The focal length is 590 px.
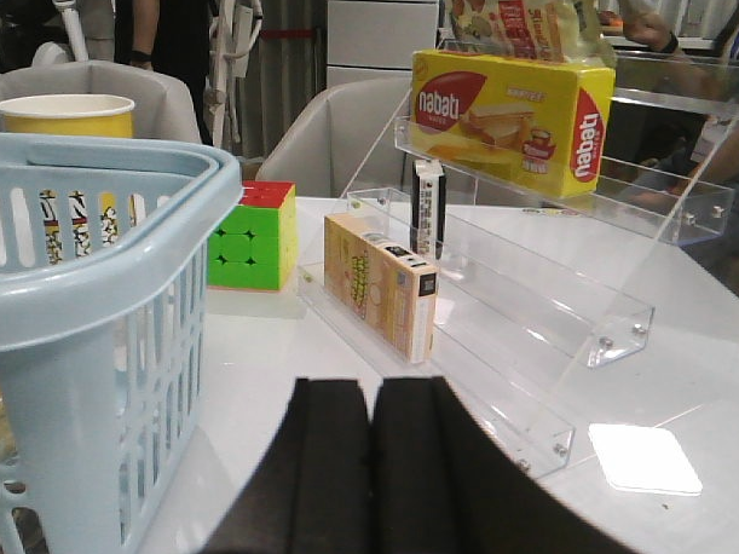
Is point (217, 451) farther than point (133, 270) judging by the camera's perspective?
Yes

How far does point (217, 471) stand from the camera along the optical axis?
376mm

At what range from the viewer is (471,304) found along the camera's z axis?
59.9 cm

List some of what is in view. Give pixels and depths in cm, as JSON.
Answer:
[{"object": "yellow nabati box", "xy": [509, 113], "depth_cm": 45.8}, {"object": "colour cube", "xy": [253, 237], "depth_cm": 58.1}, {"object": "small carton", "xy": [380, 282], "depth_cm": 49.7}]

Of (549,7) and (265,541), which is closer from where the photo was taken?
(265,541)

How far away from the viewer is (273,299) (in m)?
0.591

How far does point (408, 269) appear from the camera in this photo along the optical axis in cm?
45.6

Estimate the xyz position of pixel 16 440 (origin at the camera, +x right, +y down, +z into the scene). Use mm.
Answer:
(-130, 60, 222)

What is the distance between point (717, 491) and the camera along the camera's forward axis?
0.380m

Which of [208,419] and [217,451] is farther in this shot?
[208,419]

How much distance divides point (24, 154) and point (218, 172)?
0.486 ft

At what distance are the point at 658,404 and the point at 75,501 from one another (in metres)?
0.403

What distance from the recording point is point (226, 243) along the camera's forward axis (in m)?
0.585

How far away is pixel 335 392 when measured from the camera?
108 mm

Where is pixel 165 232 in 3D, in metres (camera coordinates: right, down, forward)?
(-0.081, -0.017, 0.234)

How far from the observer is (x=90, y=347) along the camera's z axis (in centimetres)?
21.3

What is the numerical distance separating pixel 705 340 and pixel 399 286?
0.302 meters

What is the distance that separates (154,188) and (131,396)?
159 millimetres
